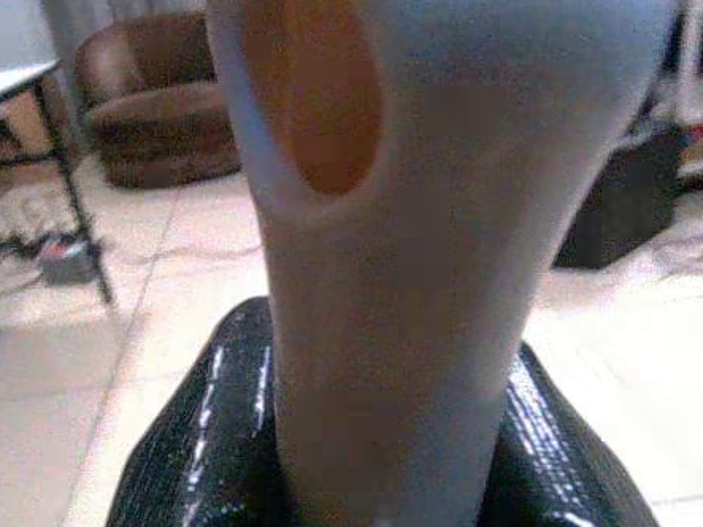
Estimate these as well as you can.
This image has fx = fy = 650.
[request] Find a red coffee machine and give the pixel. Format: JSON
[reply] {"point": null}
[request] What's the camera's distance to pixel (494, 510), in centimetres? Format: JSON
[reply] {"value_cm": 6.1}
